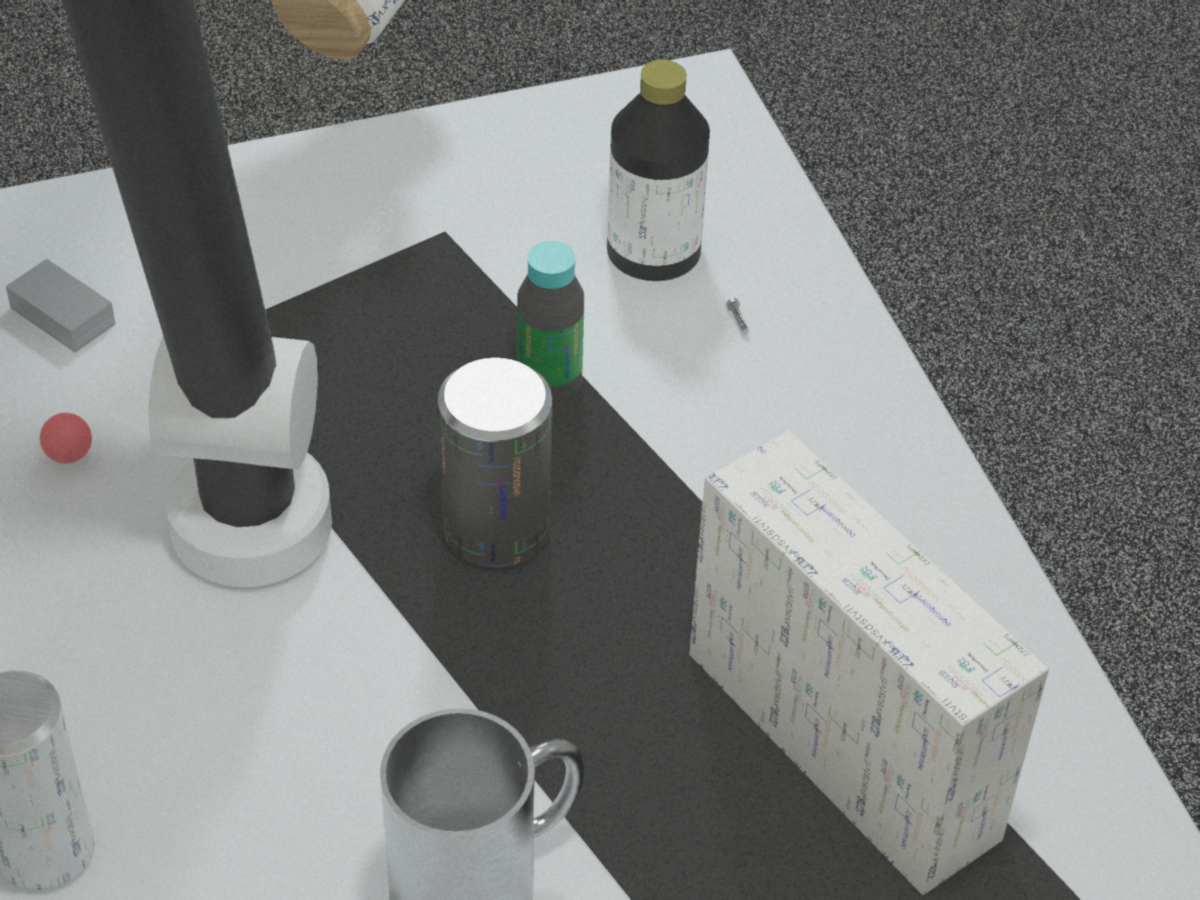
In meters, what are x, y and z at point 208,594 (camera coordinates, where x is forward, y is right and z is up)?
(1.397, -0.235, -0.087)

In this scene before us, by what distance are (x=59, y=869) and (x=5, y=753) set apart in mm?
111

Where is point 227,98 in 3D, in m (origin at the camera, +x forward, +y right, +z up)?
(2.874, -0.461, 0.435)

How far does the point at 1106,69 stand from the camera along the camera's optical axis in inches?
116.38

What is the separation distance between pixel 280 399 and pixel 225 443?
43mm

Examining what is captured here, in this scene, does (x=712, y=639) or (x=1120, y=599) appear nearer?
(x=712, y=639)

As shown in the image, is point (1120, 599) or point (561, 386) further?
point (1120, 599)

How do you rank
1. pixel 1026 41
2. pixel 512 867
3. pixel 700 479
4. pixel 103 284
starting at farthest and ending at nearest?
pixel 1026 41 → pixel 103 284 → pixel 700 479 → pixel 512 867

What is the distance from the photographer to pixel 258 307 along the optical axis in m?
1.252

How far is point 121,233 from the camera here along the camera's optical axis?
161.2 cm

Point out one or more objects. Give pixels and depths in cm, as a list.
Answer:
- bottle (657, 178): 152.4 cm
- can (495, 462): 133.9 cm

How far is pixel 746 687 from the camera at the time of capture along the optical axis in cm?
132.9

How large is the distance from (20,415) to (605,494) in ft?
1.250

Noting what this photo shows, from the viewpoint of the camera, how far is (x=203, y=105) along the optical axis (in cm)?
109.2

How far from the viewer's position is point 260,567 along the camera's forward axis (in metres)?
1.383

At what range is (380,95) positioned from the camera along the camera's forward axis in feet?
9.465

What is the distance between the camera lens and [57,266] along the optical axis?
155.8 centimetres

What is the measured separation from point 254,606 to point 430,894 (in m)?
0.267
